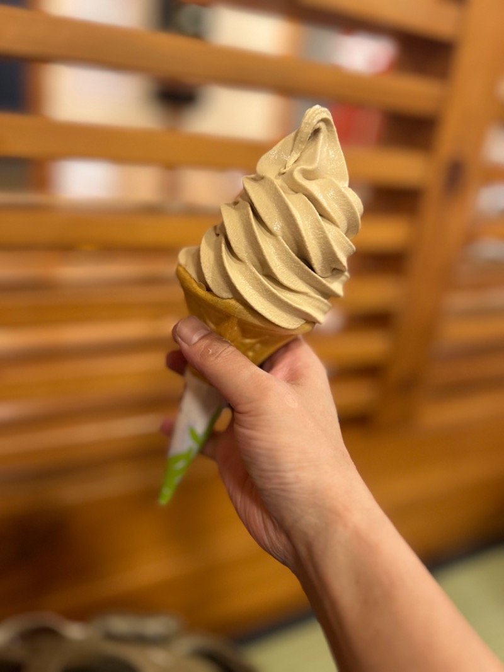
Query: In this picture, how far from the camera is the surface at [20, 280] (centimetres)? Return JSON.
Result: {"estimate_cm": 46.4}
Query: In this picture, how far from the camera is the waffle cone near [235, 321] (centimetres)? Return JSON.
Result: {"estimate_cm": 36.2}
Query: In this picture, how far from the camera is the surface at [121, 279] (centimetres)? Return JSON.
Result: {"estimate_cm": 50.3}
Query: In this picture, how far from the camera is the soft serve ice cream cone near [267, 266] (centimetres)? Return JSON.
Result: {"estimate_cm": 34.7}
